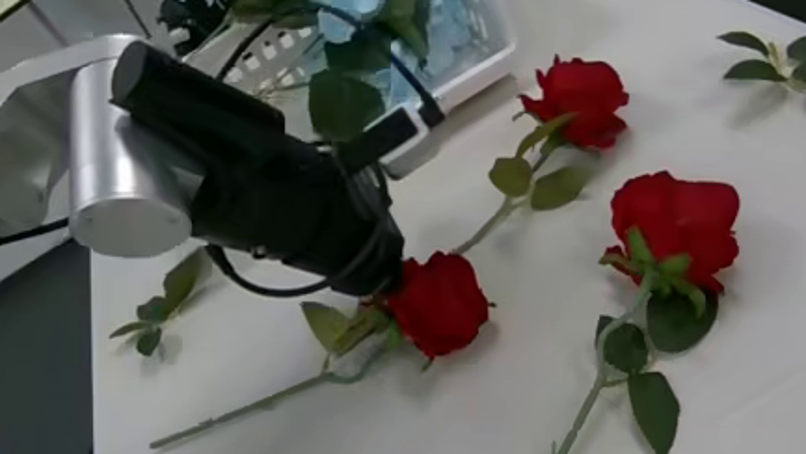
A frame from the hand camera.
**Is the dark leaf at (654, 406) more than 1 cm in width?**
yes

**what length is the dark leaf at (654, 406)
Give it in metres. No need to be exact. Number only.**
0.05

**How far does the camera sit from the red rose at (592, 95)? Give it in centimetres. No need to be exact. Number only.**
59

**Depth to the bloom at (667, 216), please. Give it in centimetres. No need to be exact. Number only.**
46

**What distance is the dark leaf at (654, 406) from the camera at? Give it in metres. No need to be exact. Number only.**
0.44

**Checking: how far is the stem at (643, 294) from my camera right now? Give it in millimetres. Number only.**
476

